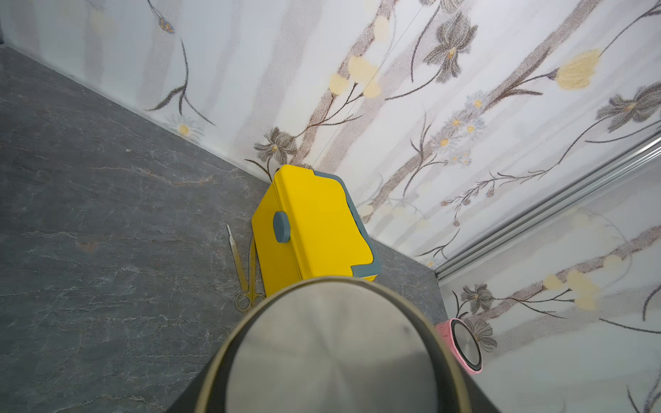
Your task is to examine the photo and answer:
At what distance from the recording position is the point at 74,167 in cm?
34.6

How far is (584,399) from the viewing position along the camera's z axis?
480mm

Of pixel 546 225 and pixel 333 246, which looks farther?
pixel 546 225

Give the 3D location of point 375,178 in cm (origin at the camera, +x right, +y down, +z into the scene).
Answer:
(11.7, -6.7, 61.4)

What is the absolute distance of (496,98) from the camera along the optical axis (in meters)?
0.487

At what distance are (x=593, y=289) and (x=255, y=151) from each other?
82.8 centimetres

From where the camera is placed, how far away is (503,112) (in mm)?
505

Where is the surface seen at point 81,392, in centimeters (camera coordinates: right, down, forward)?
(-24.7, 17.3, 24.3)

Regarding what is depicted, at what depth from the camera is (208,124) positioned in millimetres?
523

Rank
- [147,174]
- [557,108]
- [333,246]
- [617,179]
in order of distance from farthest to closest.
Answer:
[617,179], [557,108], [147,174], [333,246]

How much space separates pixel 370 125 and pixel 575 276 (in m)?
0.595

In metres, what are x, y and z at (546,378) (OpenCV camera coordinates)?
(0.496, 0.371, 0.537)

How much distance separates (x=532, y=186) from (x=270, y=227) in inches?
26.79

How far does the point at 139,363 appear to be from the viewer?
0.277m

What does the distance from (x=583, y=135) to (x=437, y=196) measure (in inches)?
13.12

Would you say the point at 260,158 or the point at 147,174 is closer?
the point at 147,174

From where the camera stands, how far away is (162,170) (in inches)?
16.74

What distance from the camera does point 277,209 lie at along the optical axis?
0.390m

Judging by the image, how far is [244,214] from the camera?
18.83 inches

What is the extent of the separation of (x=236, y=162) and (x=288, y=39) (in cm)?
27.3

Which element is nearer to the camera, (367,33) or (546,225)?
(367,33)

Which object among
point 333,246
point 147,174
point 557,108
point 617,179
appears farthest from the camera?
point 617,179

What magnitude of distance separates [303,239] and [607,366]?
0.668 meters
